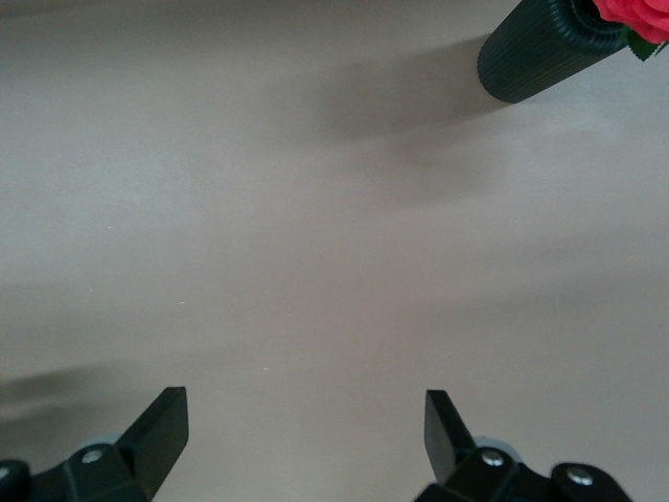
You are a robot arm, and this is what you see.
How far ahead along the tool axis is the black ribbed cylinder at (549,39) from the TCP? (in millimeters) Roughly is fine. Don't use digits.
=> two hundred thirty-four millimetres
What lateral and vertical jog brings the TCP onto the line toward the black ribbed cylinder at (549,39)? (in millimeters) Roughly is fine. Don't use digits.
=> right by two hundred ten millimetres and up by two hundred thirty-two millimetres
